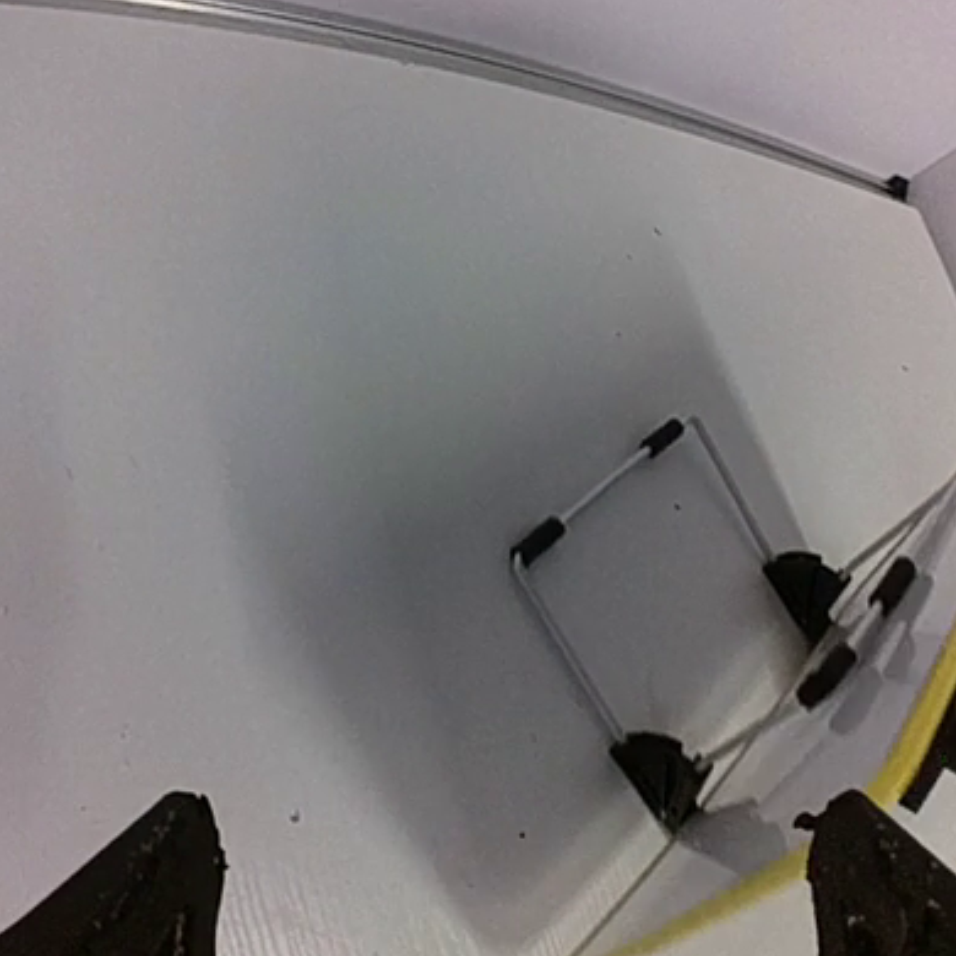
How far must the end effector move forward until its tips are level with the whiteboard located at <187, 349>? In cm, please. No need to be exact. Reply in plain English.
Answer: It's 23 cm.
sideways move needed to align with the whiteboard located at <187, 349>? In cm, please. No need to be exact. Reply in plain English.
Answer: Should be 14 cm to the left.
